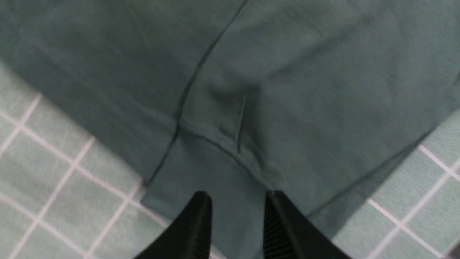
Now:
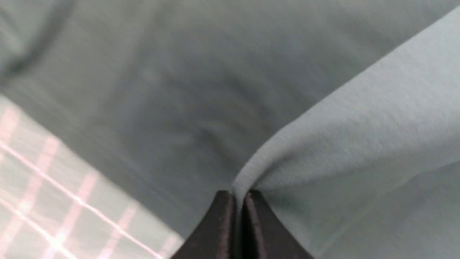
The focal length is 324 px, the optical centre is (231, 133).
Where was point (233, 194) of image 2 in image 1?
on the gripper
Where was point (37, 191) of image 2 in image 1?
out of view
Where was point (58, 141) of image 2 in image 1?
out of view
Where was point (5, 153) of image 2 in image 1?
out of view
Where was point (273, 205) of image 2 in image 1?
moved
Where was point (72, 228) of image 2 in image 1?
out of view
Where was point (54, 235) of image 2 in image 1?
out of view
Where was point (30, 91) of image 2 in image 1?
out of view
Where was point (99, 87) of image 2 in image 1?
out of view
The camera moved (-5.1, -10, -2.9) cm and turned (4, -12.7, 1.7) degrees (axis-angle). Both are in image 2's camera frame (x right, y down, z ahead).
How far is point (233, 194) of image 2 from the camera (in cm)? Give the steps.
Match in image 1: it moves with the camera, so can't triangulate
Depth ≈ 11.0 cm
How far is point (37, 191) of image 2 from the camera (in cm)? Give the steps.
Match in image 1: out of view, so can't triangulate
Depth ≈ 25.9 cm
